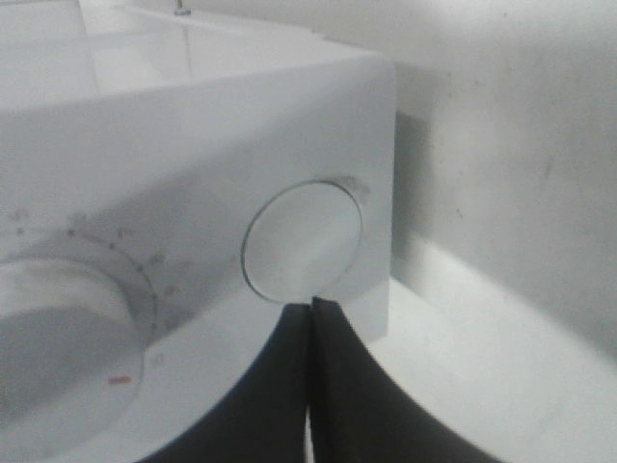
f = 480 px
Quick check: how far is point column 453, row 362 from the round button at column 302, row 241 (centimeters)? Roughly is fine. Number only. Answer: 7
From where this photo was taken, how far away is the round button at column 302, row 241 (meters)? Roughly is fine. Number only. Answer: 0.13
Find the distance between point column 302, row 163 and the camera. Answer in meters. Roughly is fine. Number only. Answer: 0.12
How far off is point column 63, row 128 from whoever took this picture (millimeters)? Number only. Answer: 92
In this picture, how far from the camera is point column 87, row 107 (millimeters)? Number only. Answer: 93
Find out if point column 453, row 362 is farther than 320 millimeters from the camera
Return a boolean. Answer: False
